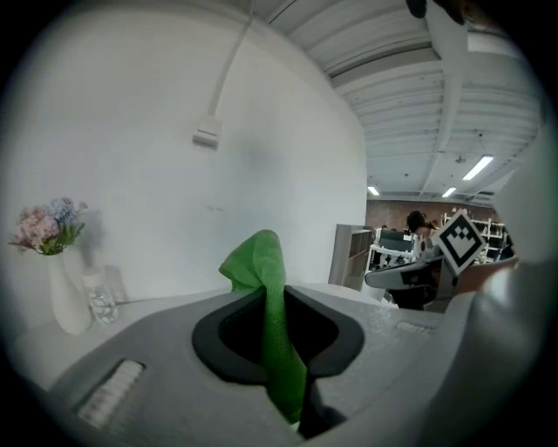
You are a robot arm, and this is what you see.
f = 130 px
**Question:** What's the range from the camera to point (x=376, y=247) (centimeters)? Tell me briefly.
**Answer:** Close to 297.4 centimetres.

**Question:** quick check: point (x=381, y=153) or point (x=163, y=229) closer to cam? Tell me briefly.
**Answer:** Closer: point (x=163, y=229)

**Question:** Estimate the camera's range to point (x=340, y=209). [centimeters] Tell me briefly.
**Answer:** 108.2 centimetres.

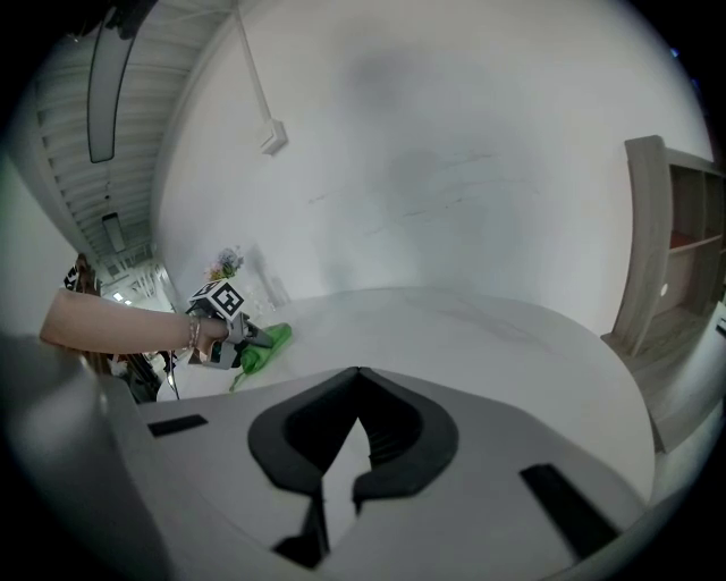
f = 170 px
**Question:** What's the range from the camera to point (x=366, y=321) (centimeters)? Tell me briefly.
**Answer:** Close to 36.4 centimetres.

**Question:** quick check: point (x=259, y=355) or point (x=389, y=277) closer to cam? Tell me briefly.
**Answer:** Closer: point (x=259, y=355)

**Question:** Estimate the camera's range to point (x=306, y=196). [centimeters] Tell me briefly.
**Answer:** 48.7 centimetres.

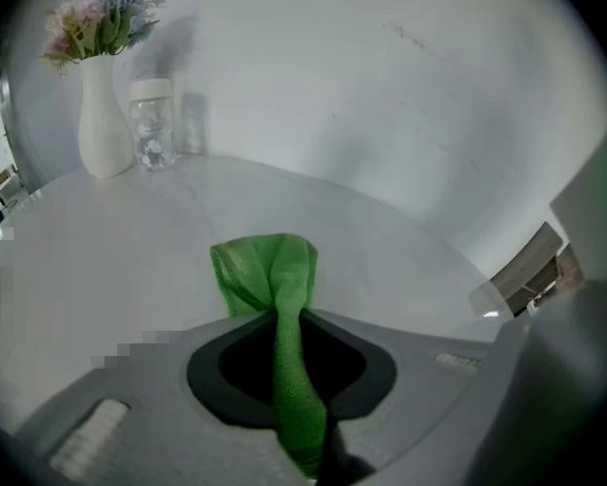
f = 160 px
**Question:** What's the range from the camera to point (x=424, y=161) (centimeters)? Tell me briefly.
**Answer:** Close to 26.1 centimetres.

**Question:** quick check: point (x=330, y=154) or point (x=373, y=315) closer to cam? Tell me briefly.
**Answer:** Closer: point (x=373, y=315)

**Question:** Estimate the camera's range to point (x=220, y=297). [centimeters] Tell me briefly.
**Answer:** 11.3 centimetres.

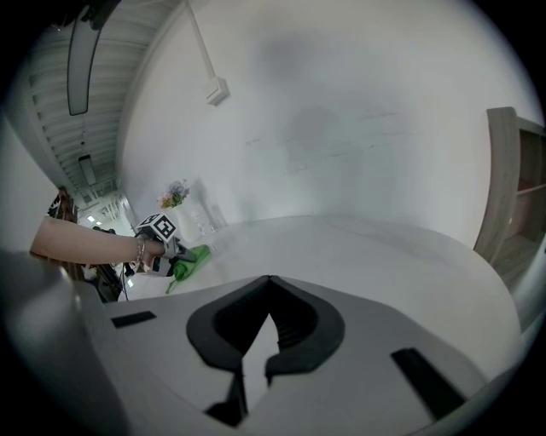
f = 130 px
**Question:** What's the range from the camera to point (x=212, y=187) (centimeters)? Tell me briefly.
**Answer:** Close to 61.4 centimetres.

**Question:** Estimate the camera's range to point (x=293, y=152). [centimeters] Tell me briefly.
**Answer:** 39.8 centimetres.

